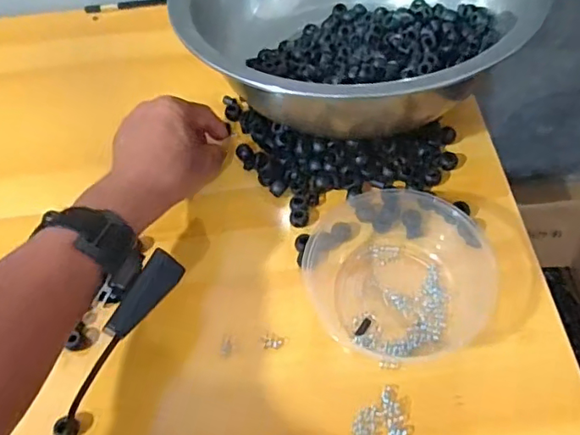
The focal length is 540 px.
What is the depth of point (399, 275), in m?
0.417
